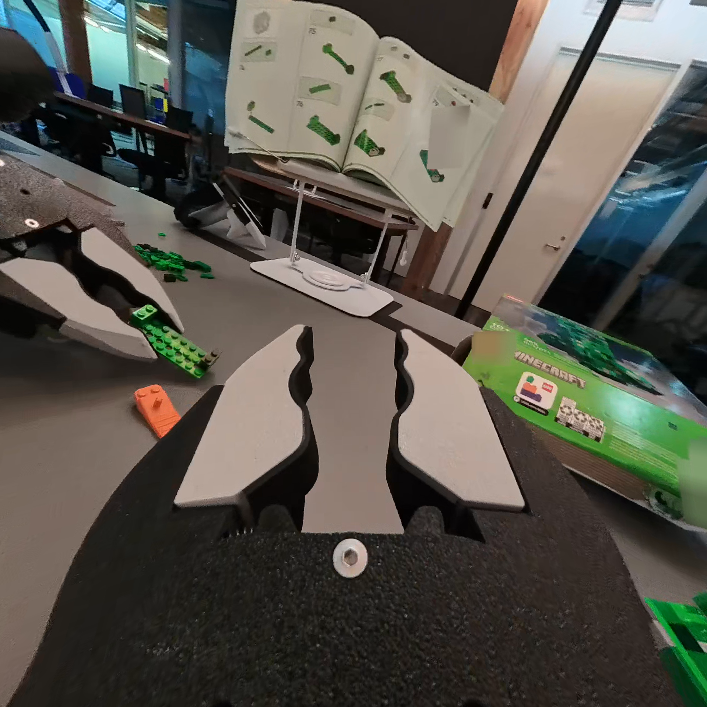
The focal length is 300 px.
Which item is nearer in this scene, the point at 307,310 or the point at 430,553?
the point at 430,553

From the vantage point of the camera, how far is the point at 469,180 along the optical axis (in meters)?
0.435

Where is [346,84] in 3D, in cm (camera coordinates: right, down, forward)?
(-0.9, -34.6, 38.1)

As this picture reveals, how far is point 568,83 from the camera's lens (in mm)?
1099

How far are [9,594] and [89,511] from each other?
34 mm

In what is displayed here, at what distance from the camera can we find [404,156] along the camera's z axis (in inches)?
15.48

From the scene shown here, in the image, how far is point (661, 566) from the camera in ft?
0.682

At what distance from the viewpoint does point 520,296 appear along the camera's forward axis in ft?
11.279

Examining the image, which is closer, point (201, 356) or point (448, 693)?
point (448, 693)

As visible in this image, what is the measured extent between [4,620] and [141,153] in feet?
13.069

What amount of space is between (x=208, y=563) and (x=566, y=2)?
4.275m

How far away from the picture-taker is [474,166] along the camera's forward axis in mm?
432

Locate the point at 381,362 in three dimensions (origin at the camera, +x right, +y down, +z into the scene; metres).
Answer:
(0.033, 0.010, 0.344)

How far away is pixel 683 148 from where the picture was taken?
2570mm

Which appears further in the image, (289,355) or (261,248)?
(261,248)

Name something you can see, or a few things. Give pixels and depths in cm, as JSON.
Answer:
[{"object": "open instruction booklet", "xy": [345, 95], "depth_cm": 38.3}, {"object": "green set box", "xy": [597, 399], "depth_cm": 25.5}, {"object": "white stand", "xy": [325, 288], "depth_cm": 49.5}, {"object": "assembly", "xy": [176, 349], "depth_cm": 22.8}]

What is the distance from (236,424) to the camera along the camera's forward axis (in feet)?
0.258

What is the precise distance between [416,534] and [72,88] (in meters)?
4.388
